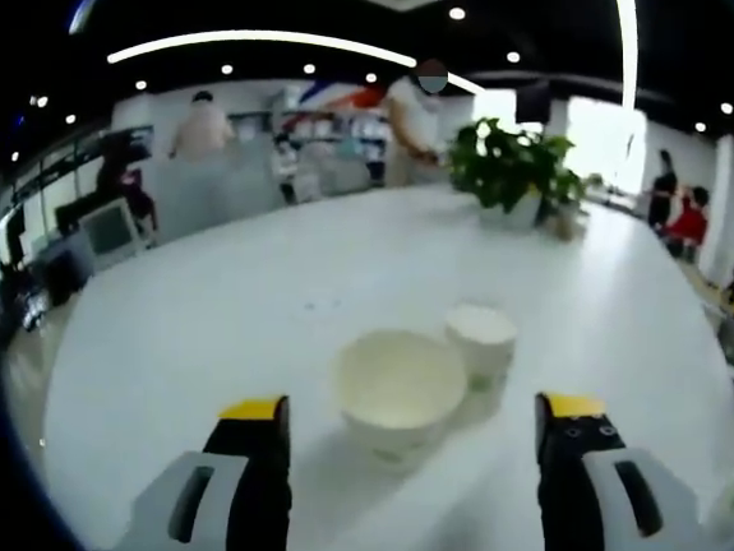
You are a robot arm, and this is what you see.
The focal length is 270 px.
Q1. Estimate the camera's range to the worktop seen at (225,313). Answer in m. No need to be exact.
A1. Looks like 0.34 m.

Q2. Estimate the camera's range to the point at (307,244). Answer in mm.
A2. Depth: 564 mm.

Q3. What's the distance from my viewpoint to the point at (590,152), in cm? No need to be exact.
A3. 318 cm.

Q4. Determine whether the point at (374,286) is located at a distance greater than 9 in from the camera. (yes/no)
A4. yes

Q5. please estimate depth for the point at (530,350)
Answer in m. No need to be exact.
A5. About 0.25 m from the camera.

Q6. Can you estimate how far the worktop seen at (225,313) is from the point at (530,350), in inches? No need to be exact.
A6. roughly 15 in

